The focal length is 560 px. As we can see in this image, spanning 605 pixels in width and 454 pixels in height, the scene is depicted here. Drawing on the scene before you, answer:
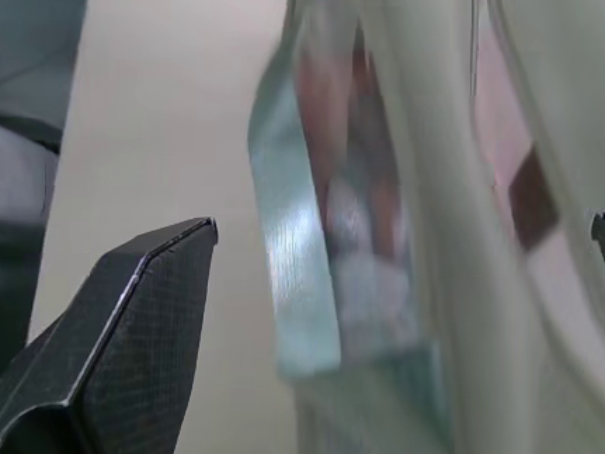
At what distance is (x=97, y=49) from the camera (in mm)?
311

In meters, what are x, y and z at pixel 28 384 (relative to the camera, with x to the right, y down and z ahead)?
(-0.028, 0.016, 0.061)

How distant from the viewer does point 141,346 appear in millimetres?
71

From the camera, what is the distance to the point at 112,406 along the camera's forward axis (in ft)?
0.212

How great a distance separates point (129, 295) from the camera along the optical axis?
0.231ft

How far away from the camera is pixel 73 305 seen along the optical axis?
7.0 cm

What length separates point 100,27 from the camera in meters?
0.318

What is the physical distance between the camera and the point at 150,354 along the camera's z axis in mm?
74

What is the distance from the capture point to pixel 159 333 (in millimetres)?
76

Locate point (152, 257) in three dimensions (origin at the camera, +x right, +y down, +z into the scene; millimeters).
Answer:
(-21, 4, 79)

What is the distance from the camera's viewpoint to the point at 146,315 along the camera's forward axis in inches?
2.87
